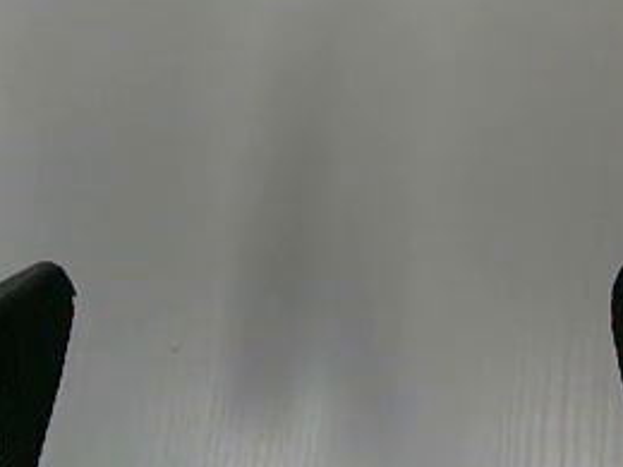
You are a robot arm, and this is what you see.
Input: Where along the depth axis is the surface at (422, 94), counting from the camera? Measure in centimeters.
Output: ~33.8 centimeters
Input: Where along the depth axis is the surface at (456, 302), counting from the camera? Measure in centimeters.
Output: ~32.9 centimeters
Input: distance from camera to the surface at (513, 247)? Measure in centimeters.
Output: ~33.0 centimeters
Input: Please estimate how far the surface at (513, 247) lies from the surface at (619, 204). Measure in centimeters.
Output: ~4.1 centimeters
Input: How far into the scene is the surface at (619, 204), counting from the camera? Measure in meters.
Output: ~0.330 meters
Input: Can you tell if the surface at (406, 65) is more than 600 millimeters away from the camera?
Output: no
